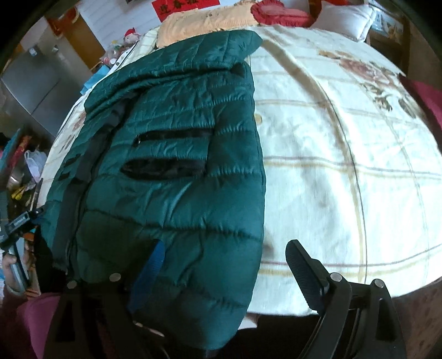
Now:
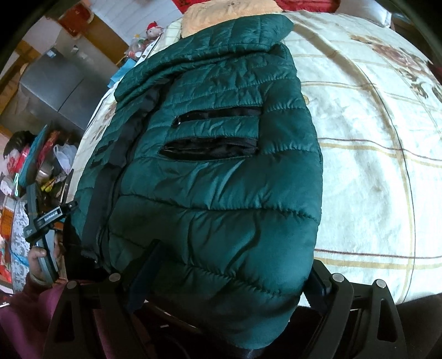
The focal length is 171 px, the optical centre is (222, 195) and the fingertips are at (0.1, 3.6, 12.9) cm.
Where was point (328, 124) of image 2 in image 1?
[277, 143]
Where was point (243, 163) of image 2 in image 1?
[191, 185]
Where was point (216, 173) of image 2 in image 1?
[168, 193]
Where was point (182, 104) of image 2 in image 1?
[143, 122]
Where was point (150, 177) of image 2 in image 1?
[111, 194]
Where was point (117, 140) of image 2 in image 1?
[84, 154]
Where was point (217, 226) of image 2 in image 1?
[169, 243]
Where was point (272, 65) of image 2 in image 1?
[230, 85]
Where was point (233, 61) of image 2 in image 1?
[196, 79]
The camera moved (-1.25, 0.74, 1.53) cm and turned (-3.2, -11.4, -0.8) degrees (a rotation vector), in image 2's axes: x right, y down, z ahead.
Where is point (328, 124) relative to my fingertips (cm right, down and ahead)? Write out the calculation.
Same point in image 1: (277, 143)
Lens distortion: too large to triangulate
Depth ≈ 12.8 cm
Right of the camera ≈ 10.0 cm
Down from the camera ≈ -6.7 cm
Offset = (right, down, depth) - fingertips = (10.0, -6.7, 12.8) - (0.1, 3.6, 12.9) = (9.9, -10.3, -0.1) cm
Between the fingers? no
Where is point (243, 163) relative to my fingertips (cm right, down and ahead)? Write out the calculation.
Same point in image 1: (191, 185)
Lens distortion: too large to triangulate
Depth ≈ 11.9 cm
Right of the camera = (x - centre x) × depth / focal length = (243 - 222) × 11.9 / 171 = 1.5 cm
Down from the camera = (y - centre y) × depth / focal length = (163 - 195) × 11.9 / 171 = -2.2 cm
Offset = (right, down, depth) - fingertips = (1.5, -2.2, 11.9) - (0.1, 3.6, 12.9) = (1.4, -5.8, -1.0) cm
Between the fingers? no
